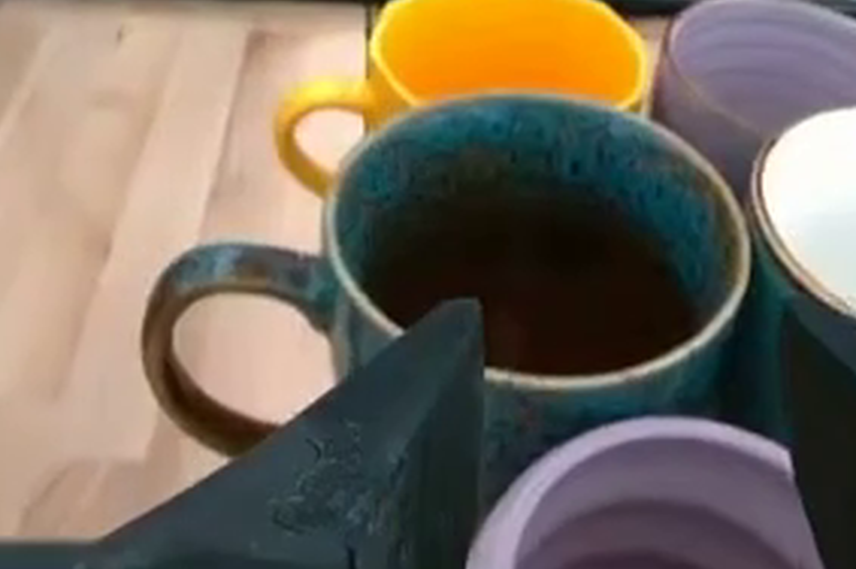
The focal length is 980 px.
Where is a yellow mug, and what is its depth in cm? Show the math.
Location: (485, 34)
Edge pixels: (276, 113), (627, 21)
Size in pixels = sqrt((627 - 276)**2 + (113 - 21)**2) = 363 px
True size ~ 12.0 cm
Distance = focal length * true size / size in pixels = 980 * 12.0 / 363 = 32.4 cm
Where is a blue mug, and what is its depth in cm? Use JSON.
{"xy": [518, 201], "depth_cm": 27.6}
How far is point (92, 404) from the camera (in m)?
0.47
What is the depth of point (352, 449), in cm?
7.0
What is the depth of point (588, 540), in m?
0.21
